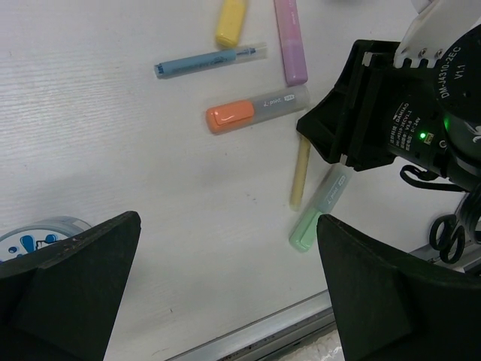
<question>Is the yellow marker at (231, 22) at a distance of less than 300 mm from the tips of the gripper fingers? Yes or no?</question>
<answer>yes</answer>
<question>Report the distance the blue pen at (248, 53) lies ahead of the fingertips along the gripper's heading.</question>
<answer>around 213 mm</answer>
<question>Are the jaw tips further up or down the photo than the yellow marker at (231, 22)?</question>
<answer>down</answer>
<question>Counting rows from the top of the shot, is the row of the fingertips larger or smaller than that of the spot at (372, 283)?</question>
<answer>smaller</answer>
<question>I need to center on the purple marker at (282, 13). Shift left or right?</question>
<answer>right</answer>
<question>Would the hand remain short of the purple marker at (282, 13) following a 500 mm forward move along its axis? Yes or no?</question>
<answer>no</answer>
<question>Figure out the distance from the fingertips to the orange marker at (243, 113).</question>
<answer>around 159 mm</answer>
